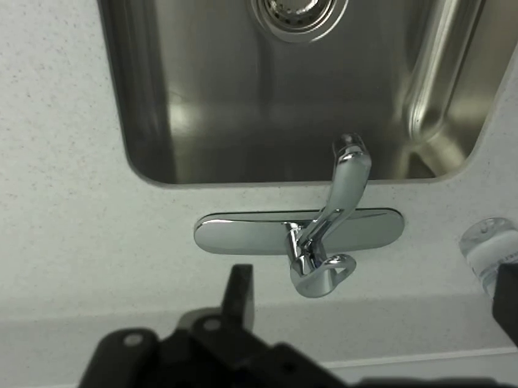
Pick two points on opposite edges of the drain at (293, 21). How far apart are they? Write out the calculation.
True size ≈ 9.8 cm
Edge pixels: (258, 21), (338, 21)
Size in the image = 338 - 258 = 80 px
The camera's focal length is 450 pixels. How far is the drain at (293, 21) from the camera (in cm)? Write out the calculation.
Depth = focal length * true size / size in the image = 450 * 9.8 / 80 = 55.1 cm
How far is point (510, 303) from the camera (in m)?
0.149
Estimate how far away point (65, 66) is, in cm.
38.3
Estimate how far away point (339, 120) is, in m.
0.615
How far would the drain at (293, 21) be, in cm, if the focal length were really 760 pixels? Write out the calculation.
Depth = focal length * true size / size in the image = 760 * 9.8 / 80 = 93.1 cm
